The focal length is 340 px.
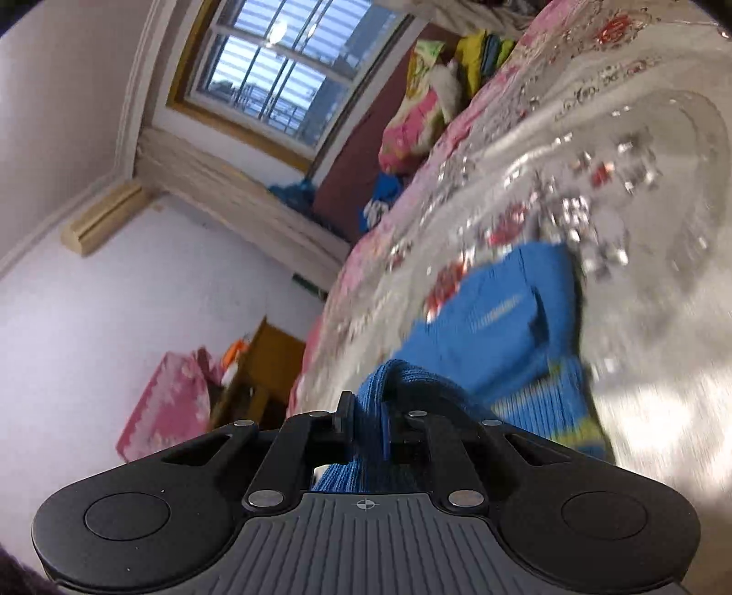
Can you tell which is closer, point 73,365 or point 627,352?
point 627,352

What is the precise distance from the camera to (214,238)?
249.1 centimetres

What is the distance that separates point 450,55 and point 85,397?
2660 mm

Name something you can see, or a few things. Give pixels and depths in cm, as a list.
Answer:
- cabinet (256,371): 157.5 cm

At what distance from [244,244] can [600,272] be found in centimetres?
272.9

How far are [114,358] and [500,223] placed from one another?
207.6cm

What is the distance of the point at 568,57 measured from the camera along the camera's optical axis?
40.8 cm

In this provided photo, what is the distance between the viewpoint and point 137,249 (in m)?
2.072

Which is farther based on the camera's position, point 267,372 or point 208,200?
point 208,200

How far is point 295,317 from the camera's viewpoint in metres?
2.535

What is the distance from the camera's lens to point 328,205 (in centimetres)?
234.6

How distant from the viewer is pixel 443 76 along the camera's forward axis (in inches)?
50.38

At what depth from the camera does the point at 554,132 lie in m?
0.381

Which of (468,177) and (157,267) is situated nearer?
(468,177)

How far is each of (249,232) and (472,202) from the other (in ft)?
7.331

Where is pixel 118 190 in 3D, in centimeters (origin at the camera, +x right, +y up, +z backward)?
(-205.5, 104.9, -213.6)

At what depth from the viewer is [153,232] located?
2217mm

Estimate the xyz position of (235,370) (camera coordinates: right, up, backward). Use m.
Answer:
(-0.632, -0.254, -1.550)
